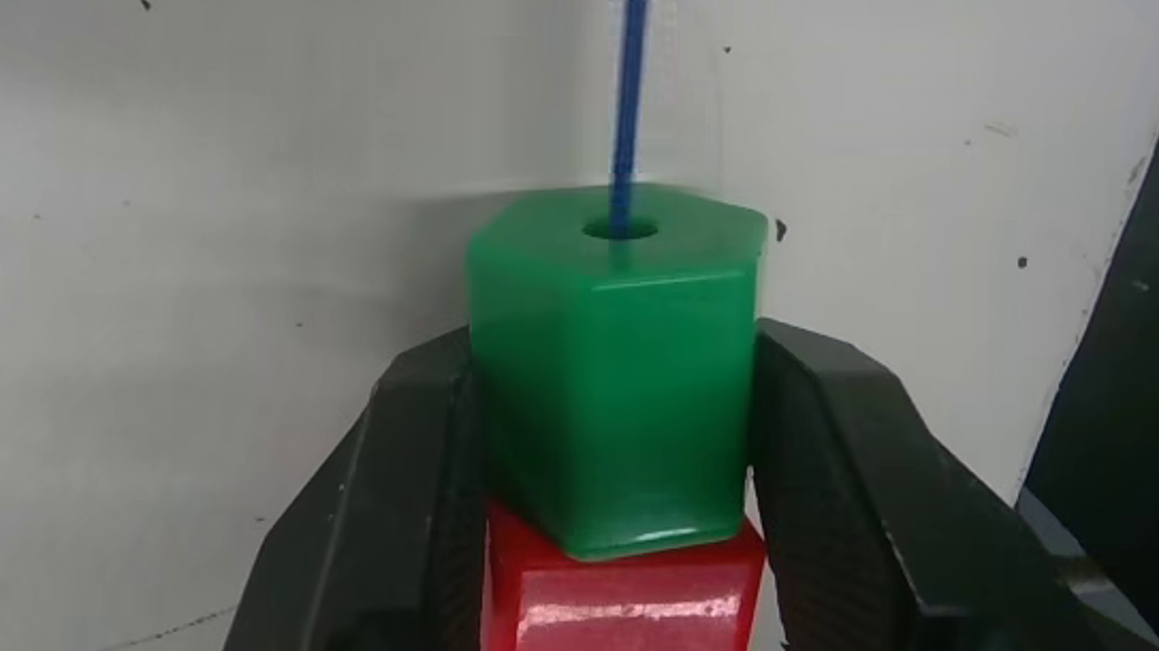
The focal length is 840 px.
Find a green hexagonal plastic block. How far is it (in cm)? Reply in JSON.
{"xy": [613, 344], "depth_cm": 7.7}
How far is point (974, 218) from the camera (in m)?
0.114
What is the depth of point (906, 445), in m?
0.069
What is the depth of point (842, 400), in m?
0.074
